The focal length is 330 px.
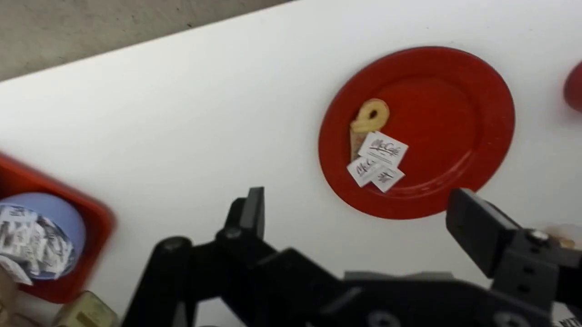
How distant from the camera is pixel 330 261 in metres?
0.591

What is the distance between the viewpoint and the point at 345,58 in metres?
0.430

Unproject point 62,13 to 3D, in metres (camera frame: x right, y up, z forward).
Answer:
(-0.813, 0.537, 1.186)

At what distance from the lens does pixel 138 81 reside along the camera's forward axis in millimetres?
454

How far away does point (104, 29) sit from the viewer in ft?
3.952

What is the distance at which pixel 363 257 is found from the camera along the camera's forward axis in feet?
1.917

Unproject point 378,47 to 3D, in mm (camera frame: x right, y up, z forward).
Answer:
(109, 149, 422)

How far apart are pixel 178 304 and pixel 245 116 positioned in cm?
40.2

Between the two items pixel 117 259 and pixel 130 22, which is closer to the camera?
pixel 117 259

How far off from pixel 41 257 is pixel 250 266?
53.9cm

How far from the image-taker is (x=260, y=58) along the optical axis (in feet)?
1.423

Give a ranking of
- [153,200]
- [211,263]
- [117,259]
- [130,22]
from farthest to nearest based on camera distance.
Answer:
[130,22] → [117,259] → [153,200] → [211,263]

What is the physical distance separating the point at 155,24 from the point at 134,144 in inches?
34.41

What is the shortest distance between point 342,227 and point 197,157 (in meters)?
0.260

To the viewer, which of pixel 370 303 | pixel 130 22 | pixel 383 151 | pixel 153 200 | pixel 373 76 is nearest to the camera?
pixel 370 303

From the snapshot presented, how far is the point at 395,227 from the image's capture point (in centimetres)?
55.3

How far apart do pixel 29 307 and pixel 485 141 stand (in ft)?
2.759

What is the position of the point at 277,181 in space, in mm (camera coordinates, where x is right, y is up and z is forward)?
(-22, -27, 520)

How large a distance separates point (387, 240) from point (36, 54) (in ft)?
4.652

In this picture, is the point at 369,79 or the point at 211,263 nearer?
the point at 211,263

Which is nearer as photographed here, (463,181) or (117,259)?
(463,181)

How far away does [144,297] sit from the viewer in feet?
0.286

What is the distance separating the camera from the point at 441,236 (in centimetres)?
55.7
